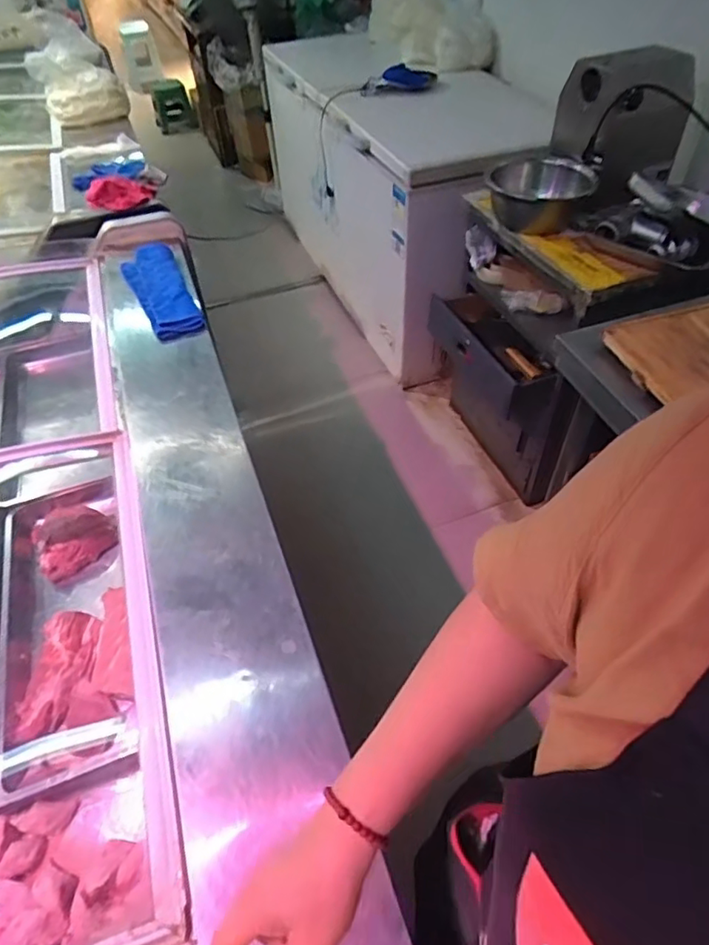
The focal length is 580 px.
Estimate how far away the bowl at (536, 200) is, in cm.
154.3
